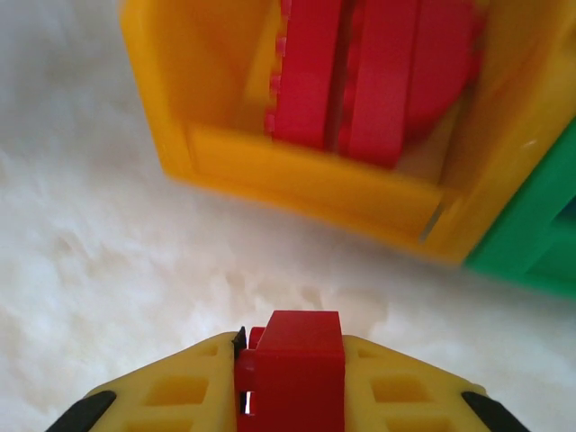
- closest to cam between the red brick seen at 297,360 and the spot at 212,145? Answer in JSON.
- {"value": "red brick seen at 297,360"}
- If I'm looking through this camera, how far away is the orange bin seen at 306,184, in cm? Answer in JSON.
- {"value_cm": 12.4}
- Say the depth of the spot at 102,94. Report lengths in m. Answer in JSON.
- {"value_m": 0.188}
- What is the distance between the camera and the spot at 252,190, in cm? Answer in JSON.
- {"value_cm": 13.3}
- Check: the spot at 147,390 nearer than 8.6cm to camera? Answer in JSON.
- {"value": true}
